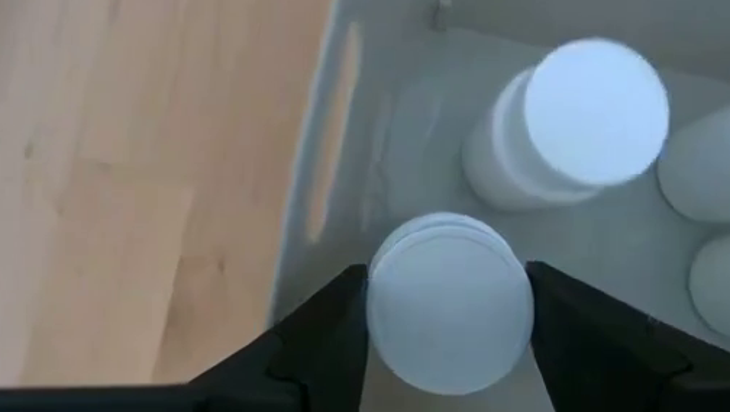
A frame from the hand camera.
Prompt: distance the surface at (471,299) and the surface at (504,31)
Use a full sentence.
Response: The straight-line distance between the surface at (471,299) and the surface at (504,31) is 128 millimeters.

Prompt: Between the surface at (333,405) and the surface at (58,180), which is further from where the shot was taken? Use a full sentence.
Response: Comparing how far the surface at (58,180) and the surface at (333,405) are from the camera, the farther is the surface at (58,180).

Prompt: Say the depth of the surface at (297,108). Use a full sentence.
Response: Looking through the camera, the surface at (297,108) is about 192 millimeters away.

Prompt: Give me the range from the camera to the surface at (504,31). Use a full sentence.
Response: The estimated depth of the surface at (504,31) from the camera is 183 millimeters.

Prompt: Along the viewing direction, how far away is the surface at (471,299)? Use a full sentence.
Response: The camera sees the surface at (471,299) at a depth of 97 millimeters.

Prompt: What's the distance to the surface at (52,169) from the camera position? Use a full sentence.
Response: The depth of the surface at (52,169) is 195 millimeters.

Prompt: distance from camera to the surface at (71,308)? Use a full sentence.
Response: The distance between the camera and the surface at (71,308) comes out to 189 millimeters.

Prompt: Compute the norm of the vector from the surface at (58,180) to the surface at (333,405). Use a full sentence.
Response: Measured in 3D, the distance from the surface at (58,180) to the surface at (333,405) is 173 millimeters.

